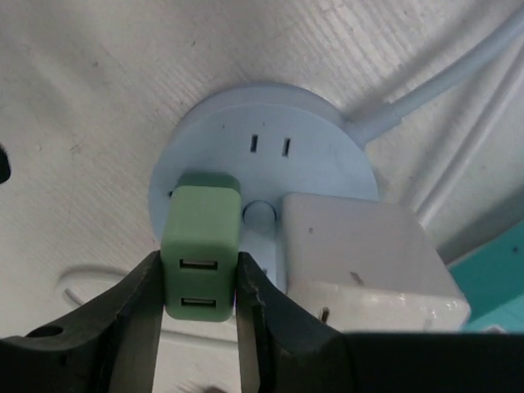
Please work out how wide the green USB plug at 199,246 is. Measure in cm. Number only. 2.5
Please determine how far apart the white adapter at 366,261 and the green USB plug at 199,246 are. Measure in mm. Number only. 55
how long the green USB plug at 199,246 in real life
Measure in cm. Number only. 5.8
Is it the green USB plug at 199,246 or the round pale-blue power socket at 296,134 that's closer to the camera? green USB plug
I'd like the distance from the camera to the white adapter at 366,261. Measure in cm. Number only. 12.8
